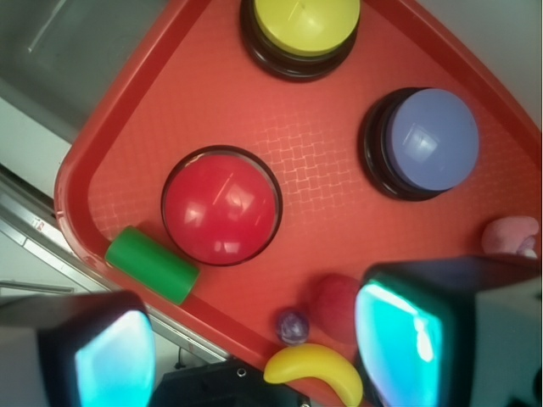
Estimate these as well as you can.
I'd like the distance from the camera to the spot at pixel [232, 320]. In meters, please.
Maybe 0.216 m.
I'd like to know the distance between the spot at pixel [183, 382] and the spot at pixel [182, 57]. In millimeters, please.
~239 mm
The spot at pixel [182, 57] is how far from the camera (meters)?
Depth: 0.196 m.
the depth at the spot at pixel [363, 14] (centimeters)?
That's 20.2 cm.
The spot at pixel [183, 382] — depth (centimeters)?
Roughly 20.2 cm.
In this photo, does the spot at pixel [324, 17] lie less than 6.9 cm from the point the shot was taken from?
No.
